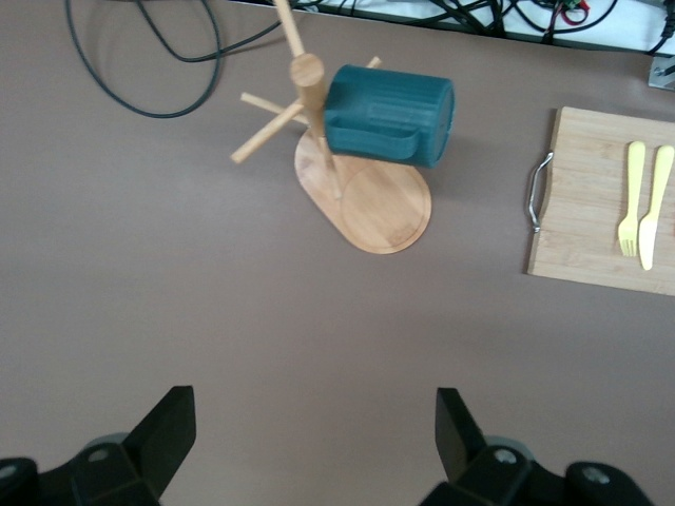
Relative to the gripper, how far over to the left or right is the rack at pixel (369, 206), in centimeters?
Right 5.0 cm
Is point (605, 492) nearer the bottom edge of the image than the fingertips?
Yes
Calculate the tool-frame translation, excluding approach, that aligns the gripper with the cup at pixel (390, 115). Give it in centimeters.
Right 5.1 cm, up 16.2 cm
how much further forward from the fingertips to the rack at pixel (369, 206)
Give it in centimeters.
42.6 cm
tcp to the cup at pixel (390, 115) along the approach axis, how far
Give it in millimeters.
182 mm
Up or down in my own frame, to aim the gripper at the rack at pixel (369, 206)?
Up
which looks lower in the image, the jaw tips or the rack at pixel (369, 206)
The jaw tips
